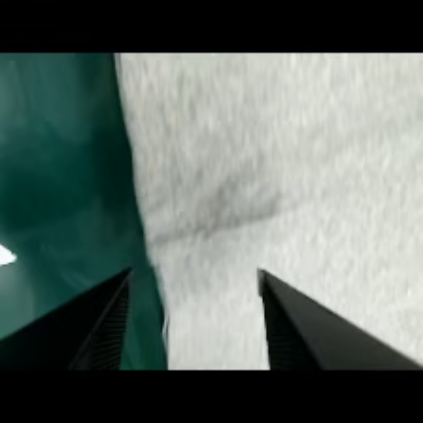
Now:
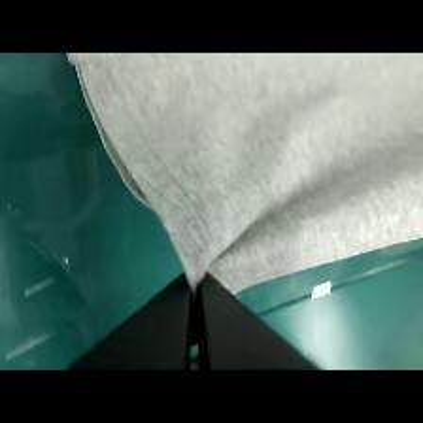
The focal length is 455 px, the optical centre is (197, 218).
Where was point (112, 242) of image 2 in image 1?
out of view
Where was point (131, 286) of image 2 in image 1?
out of view
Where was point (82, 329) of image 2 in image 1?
out of view
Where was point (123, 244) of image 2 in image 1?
out of view
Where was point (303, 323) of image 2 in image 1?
out of view
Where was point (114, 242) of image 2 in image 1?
out of view
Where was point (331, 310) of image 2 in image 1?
out of view
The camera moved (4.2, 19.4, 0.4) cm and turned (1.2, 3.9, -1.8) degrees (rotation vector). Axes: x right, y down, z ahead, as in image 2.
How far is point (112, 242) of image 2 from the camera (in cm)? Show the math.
Same point in image 1: out of view, so can't triangulate
Depth by eye: about 30.7 cm
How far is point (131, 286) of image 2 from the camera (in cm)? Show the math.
Same point in image 1: out of view, so can't triangulate
Depth by eye: about 32.3 cm
